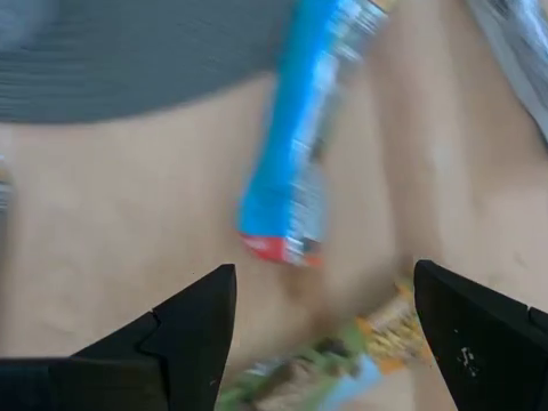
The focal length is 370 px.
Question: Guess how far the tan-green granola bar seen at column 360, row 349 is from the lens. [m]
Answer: 0.155 metres

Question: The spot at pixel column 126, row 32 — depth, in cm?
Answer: 16.5 centimetres

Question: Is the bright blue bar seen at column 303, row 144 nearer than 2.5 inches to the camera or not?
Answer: nope

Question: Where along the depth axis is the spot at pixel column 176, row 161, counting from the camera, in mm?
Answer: 167 millimetres

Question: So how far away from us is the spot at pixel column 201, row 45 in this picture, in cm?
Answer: 16.9 centimetres

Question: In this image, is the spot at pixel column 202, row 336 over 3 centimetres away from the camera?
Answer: yep

